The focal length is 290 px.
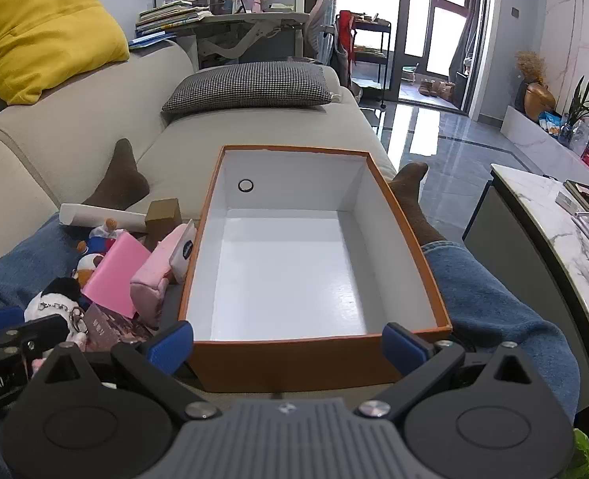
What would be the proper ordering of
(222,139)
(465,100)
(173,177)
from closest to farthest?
(173,177) < (222,139) < (465,100)

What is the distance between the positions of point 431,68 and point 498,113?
1.308 m

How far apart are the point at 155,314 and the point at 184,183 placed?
1.093 ft

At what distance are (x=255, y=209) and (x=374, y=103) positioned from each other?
7.482ft

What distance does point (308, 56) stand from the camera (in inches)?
55.47

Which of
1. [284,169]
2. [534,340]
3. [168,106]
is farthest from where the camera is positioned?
[168,106]

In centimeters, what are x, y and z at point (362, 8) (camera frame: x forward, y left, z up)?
(210.1, -65.4, 218.7)

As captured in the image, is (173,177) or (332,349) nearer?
(332,349)

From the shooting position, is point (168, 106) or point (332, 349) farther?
point (168, 106)

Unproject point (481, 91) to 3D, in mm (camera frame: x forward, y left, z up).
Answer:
(2050, -1705, 1370)

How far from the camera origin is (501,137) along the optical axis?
2038 mm

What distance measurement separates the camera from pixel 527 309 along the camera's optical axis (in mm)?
229

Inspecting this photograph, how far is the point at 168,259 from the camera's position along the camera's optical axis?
28.4 centimetres

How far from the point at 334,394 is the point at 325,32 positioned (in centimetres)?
167.5

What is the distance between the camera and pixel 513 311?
0.231 m

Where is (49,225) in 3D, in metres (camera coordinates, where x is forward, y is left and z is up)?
(0.330, 0.366, 0.028)

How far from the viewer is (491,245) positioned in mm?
725

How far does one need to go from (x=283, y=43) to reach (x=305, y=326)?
1455 millimetres

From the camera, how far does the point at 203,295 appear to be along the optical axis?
280mm

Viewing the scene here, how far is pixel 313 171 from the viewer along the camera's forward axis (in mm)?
437

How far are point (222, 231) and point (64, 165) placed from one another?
367 millimetres

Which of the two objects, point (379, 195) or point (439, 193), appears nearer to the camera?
point (379, 195)

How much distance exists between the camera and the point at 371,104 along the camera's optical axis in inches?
89.23
